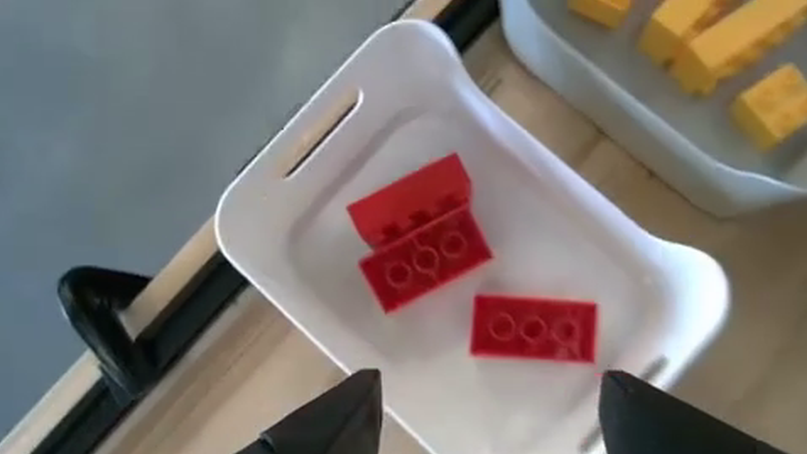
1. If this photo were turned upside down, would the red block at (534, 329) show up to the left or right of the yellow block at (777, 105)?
Right.
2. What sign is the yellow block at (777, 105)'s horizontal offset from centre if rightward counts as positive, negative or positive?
Positive.
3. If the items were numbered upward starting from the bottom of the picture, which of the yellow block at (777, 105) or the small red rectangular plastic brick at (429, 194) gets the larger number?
The yellow block.
